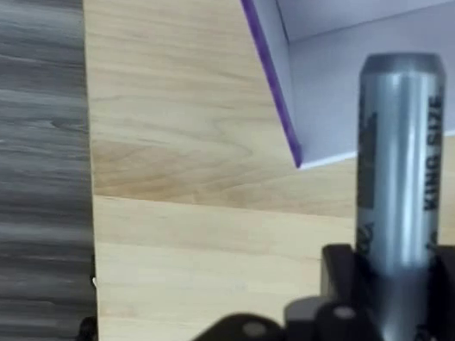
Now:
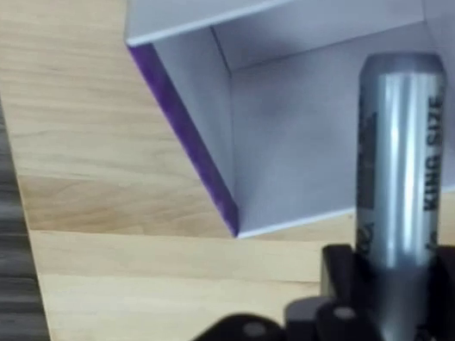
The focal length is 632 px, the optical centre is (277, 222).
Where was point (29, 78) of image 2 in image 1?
[114, 44]
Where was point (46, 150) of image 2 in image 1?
[119, 114]
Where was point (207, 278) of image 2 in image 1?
[249, 253]
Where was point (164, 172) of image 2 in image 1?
[221, 141]
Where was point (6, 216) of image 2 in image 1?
[30, 238]
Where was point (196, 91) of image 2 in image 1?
[271, 38]
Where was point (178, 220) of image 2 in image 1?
[229, 190]
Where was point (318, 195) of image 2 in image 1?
hidden
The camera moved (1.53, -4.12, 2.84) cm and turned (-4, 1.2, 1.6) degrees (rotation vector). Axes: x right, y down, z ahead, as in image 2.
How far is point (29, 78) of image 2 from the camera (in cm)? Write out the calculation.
In image 1: (114, 44)
Lens distortion: small
With the camera's turn undone = (114, 44) rotated by (4, -1.2, -1.6) degrees = (90, -1)
Shift in y = -1 - 78 = -79 px
Pixels from centre = -1 - 222 = -223 px
Depth = (focal length * move down - pixels from centre * move ahead) / shift = (632 * (-4.12) - (-223) * 2.84) / (-79) = (-2603.84 - (-633.32)) / (-79) = -1970.52 / (-79) = 24.9 cm
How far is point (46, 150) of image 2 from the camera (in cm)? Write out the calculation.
In image 1: (119, 114)
Lens distortion: small
With the camera's turn undone = (119, 114) rotated by (4, -1.2, -1.6) degrees = (99, 72)
Shift in y = 72 - 150 = -78 px
Pixels from centre = 72 - 222 = -150 px
Depth = (focal length * move down - pixels from centre * move ahead) / shift = (632 * (-4.12) - (-150) * 2.84) / (-78) = (-2603.84 - (-426)) / (-78) = -2177.84 / (-78) = 27.9 cm
